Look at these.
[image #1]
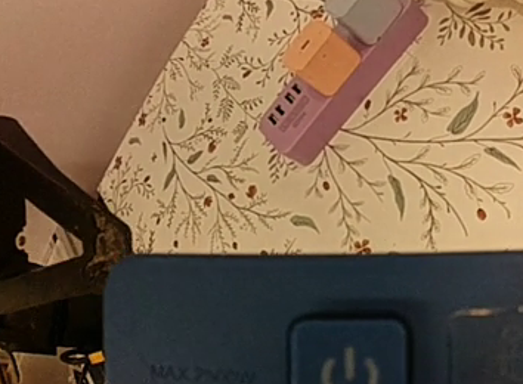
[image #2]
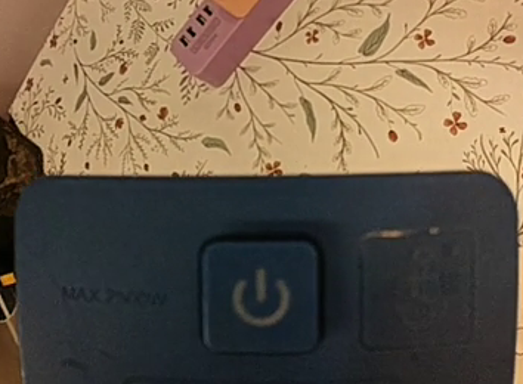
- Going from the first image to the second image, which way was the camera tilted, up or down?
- down
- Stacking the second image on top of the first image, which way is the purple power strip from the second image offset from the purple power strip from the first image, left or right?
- left
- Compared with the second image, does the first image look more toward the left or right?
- left
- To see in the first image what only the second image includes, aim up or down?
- down
